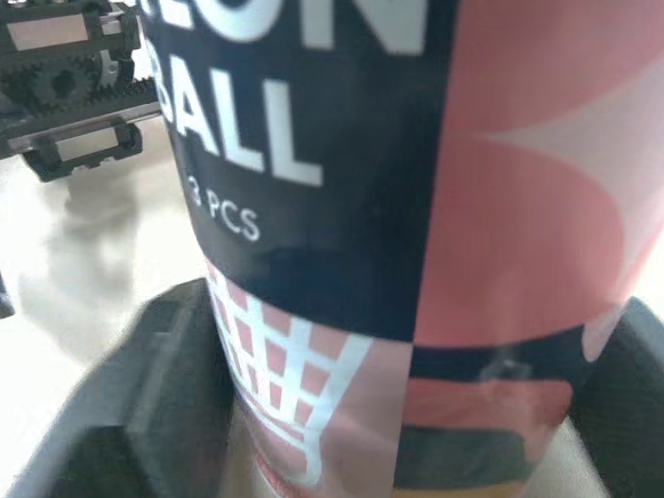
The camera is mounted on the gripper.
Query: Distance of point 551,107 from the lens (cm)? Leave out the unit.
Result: 3.9
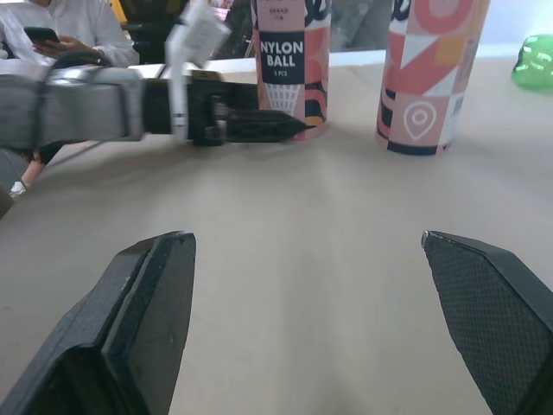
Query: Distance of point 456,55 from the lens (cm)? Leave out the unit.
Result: 24.1
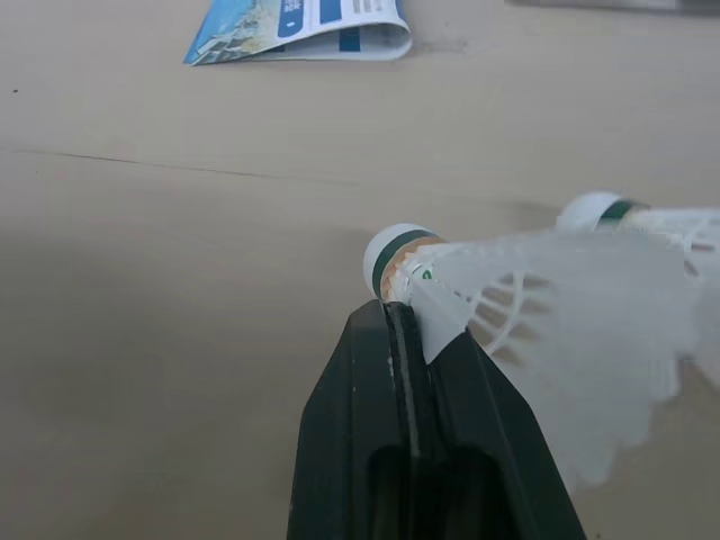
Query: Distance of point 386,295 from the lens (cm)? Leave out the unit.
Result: 11.2
